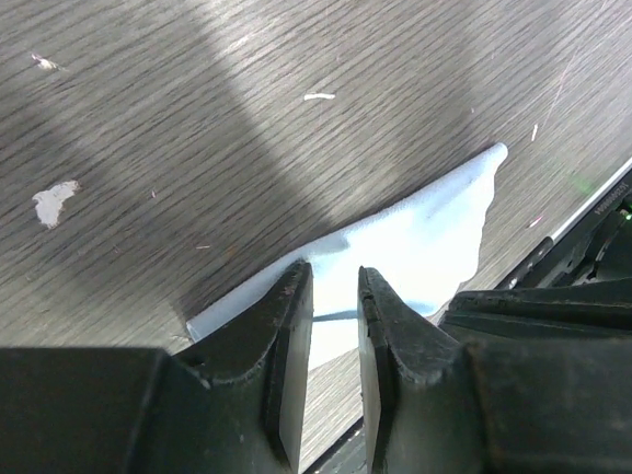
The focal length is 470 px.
In which lateral direction, left or right, does the light blue cloth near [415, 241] sit relative to the gripper?
Answer: It's right for the light blue cloth.
What advance is still needed to bring the fingertips level with the light blue cloth?
Answer: Roughly 2.7 centimetres ahead of the tips.
